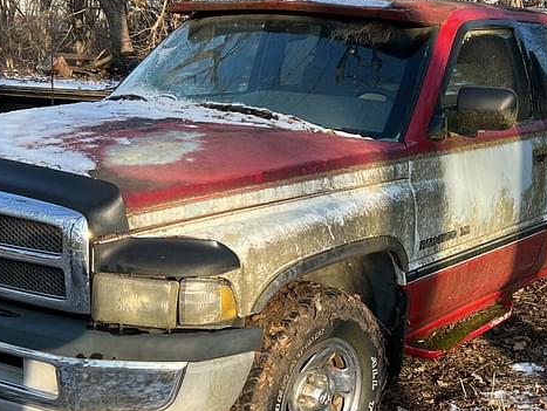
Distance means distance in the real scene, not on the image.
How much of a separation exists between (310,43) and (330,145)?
35.2 inches

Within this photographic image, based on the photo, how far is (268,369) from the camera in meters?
3.03

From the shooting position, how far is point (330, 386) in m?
3.45

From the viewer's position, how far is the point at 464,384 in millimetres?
4374

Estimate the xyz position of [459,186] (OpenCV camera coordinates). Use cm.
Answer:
(92, -9, 396)

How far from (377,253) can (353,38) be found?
113 cm

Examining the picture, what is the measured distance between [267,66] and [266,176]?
126cm

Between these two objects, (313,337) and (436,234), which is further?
(436,234)

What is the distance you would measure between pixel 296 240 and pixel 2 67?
26.4 m

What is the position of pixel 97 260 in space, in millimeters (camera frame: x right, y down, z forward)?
(-563, 181, 2709)

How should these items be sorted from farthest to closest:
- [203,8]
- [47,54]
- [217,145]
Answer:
[47,54], [203,8], [217,145]

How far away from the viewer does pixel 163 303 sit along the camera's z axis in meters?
2.76

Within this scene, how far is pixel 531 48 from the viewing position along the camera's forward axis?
4774 millimetres

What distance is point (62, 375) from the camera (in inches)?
107

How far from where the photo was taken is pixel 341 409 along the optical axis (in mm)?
3524

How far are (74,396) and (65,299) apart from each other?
0.32 m

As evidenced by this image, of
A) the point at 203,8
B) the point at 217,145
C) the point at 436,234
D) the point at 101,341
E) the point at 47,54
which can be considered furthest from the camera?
the point at 47,54

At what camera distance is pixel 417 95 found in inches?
149

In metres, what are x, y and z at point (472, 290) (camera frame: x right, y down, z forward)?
(1.06, 0.46, 4.25)

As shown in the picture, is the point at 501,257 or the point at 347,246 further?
the point at 501,257

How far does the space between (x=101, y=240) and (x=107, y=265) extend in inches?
3.3

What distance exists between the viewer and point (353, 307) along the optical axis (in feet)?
11.0

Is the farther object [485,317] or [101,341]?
[485,317]
